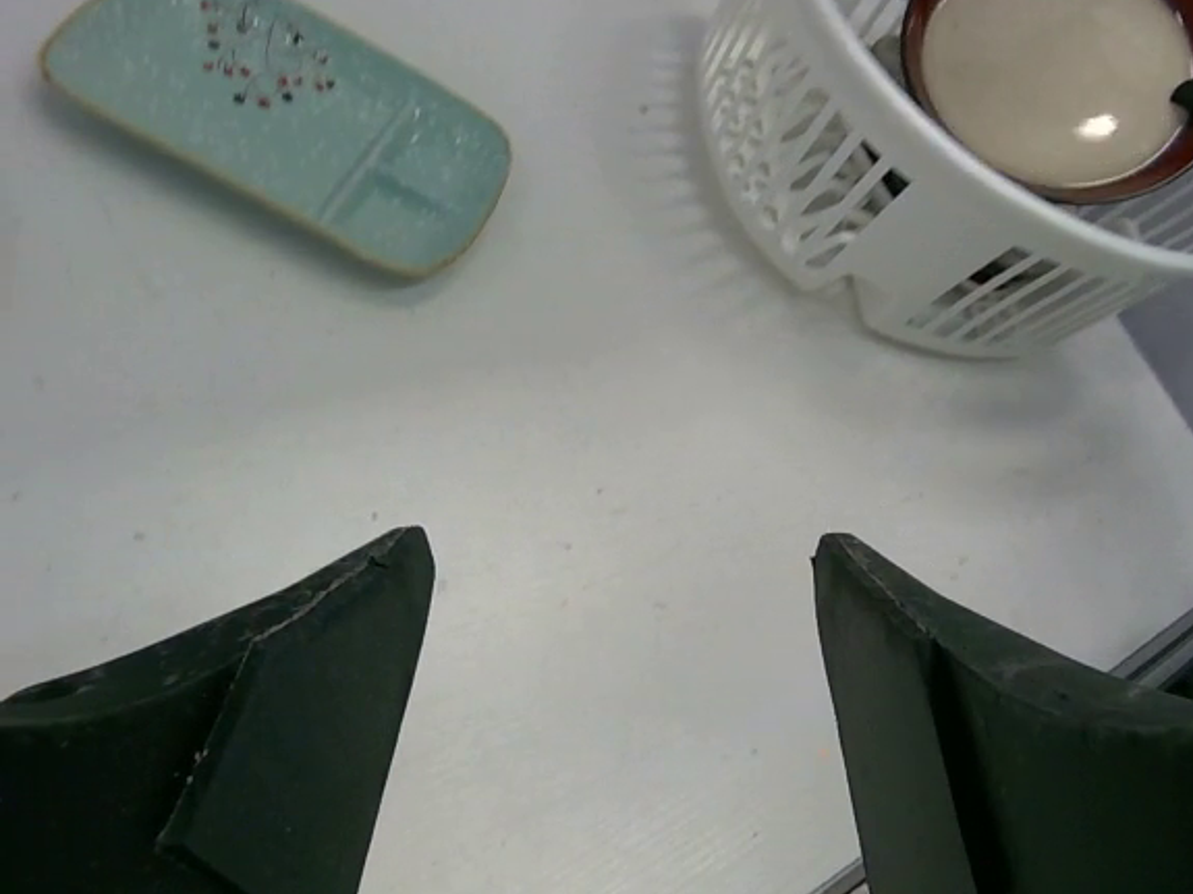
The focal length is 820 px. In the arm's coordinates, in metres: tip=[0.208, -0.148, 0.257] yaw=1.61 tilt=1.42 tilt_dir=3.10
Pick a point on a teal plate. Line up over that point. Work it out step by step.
Teal plate: at (187, 54)
Where the gripper would land: (395, 754)
Gap right in the picture ~ -0.164 m
Gap up in the picture ~ 0.335 m
Picture right, in the arm's axes = (cos(yaw), sin(yaw)) = (cos(1.61), sin(1.61)) = (-0.039, 0.999)
Picture up, in the arm's axes = (-sin(yaw), cos(yaw)) = (-0.999, -0.039)
Move = gap right * picture right + gap up * picture up = -0.164 * (-0.039, 0.999) + 0.335 * (-0.999, -0.039) = (-0.328, -0.177) m
New position = tip + move = (0.208, -0.148) + (-0.328, -0.177) = (-0.120, -0.325) m
Length of the move = sqrt((-0.328)**2 + (-0.177)**2) = 0.373 m
Lined up before the move (within 0.02 m)? 0.373 >= 0.02, so no
